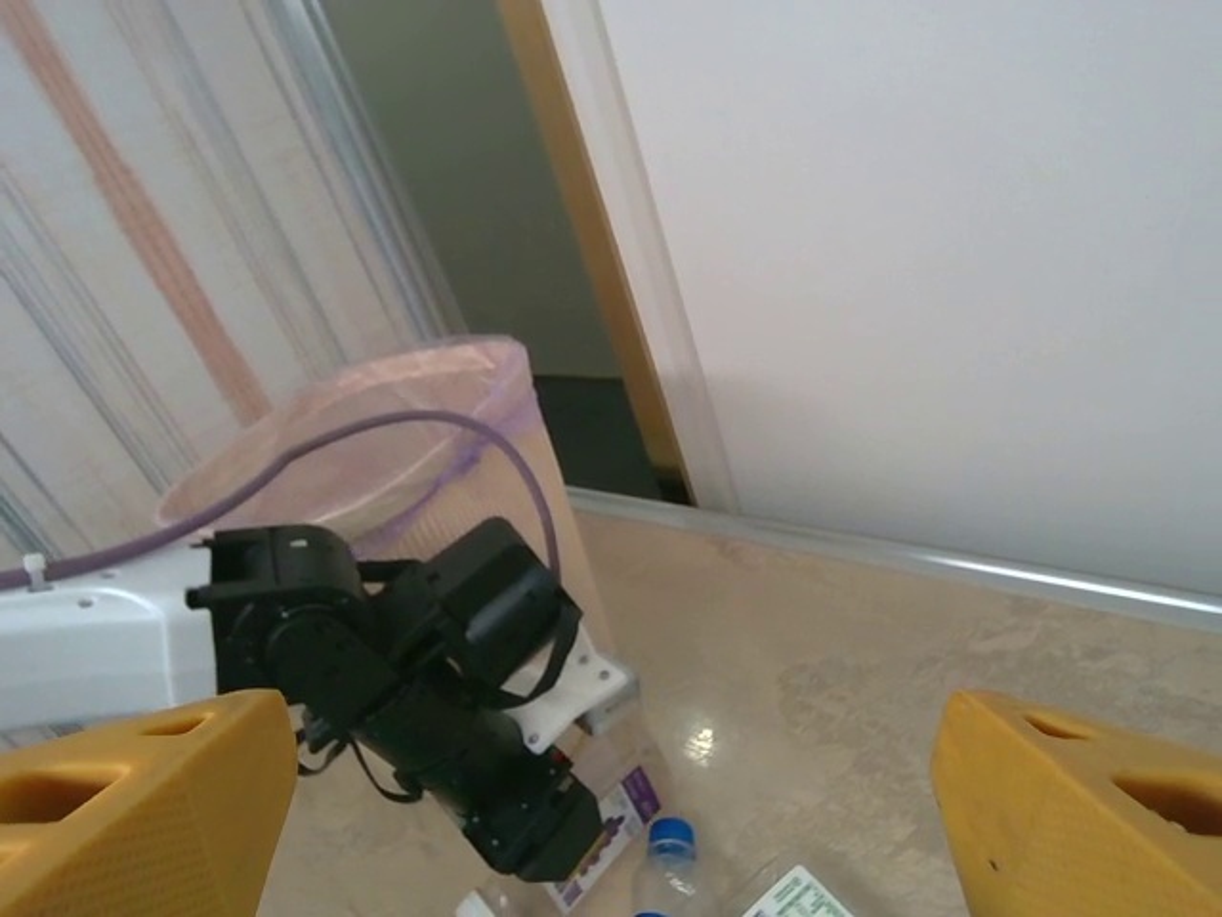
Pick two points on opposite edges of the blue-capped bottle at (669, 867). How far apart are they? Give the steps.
Physical span: about 4.3 cm
Edge pixels: (638, 867), (703, 867)
Span in the image = 703 - 638 = 65 px
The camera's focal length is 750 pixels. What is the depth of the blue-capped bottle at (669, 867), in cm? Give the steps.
Depth = focal length * physical span / span in the image = 750 * 4.3 / 65 = 49.6 cm
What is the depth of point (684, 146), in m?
0.690
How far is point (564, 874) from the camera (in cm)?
42.6
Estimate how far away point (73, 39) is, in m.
0.645
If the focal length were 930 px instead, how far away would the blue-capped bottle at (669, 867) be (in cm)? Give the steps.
Depth = focal length * physical span / span in the image = 930 * 4.3 / 65 = 61.5 cm
